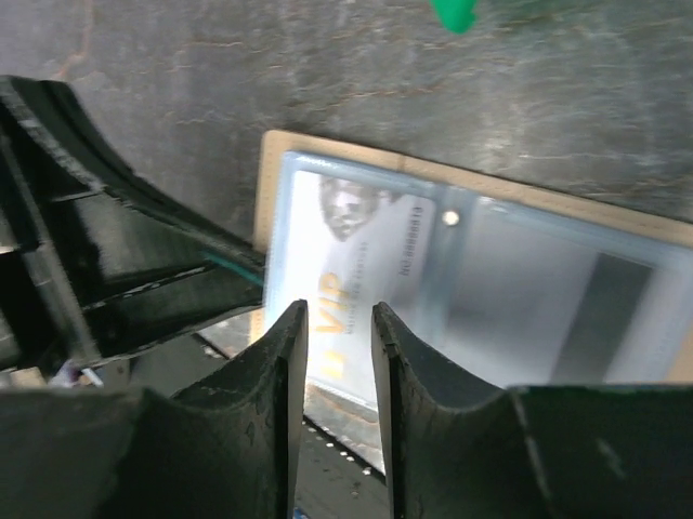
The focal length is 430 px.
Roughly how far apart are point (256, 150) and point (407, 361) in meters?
0.135

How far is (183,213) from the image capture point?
0.169m

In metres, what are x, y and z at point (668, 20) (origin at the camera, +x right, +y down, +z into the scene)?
(0.078, -0.058, 0.101)

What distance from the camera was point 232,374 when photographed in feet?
0.282

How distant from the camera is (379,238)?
5.87 inches

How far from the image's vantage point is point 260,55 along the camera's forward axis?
0.587 feet

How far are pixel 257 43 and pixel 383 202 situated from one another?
94mm

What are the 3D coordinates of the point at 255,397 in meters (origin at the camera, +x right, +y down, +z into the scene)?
(-0.015, 0.023, 0.072)

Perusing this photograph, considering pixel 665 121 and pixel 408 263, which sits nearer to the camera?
pixel 665 121

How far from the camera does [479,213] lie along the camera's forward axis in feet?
0.453

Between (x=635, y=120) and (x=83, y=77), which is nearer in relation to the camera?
(x=635, y=120)

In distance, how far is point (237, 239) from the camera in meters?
0.182

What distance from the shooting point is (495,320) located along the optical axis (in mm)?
143

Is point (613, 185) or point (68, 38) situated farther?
point (68, 38)

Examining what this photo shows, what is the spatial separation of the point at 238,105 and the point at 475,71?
0.110 meters

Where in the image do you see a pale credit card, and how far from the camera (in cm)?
[368, 249], 15.2 cm

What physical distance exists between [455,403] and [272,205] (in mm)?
138

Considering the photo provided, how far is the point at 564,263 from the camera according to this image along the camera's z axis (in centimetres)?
12.6
